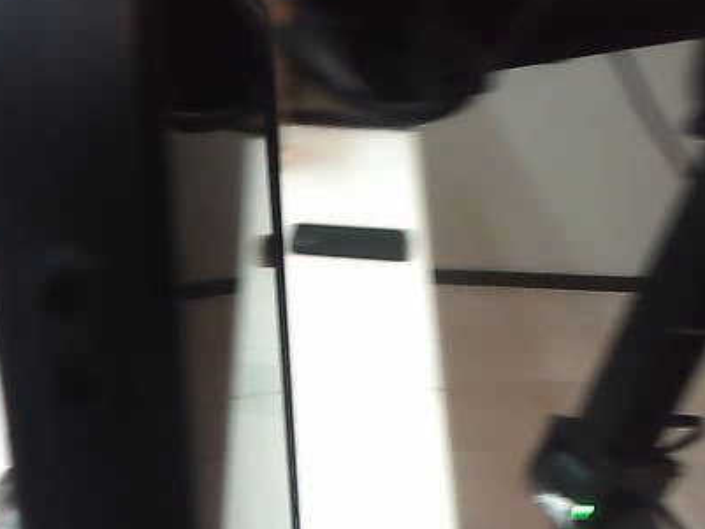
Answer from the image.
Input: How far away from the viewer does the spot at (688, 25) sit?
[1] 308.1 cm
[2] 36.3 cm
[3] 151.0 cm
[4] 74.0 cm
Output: [2] 36.3 cm
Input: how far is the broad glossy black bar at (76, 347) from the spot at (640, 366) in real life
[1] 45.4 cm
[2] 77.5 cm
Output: [1] 45.4 cm
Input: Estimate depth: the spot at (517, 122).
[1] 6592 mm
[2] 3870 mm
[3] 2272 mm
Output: [3] 2272 mm
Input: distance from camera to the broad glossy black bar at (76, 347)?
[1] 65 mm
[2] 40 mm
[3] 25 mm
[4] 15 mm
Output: [1] 65 mm
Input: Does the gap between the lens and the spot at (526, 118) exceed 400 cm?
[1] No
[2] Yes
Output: [1] No
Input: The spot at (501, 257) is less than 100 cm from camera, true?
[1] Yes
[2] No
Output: [2] No
